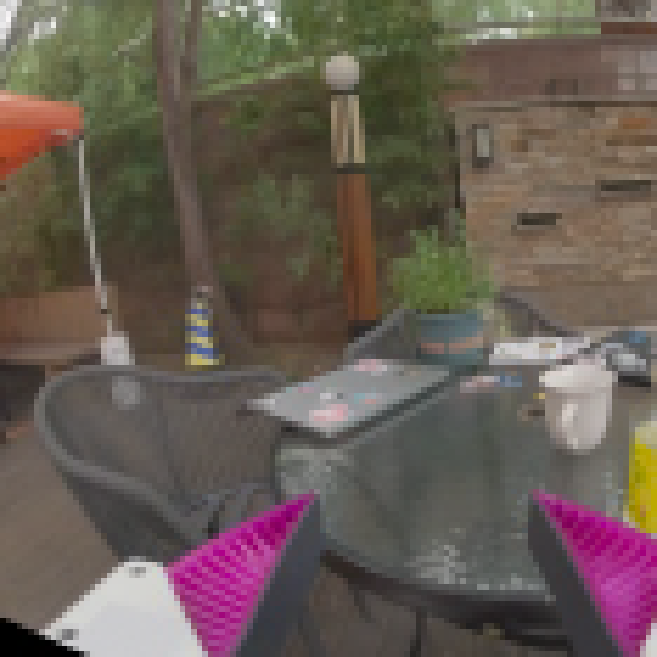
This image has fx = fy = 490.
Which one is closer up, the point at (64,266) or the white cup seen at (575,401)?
the white cup seen at (575,401)
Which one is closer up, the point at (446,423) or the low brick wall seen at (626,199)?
the point at (446,423)
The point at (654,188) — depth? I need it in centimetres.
292.5 centimetres
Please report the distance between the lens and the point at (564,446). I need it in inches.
21.2 inches
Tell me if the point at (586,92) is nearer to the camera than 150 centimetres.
no
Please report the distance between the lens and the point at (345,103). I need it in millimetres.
2742 millimetres
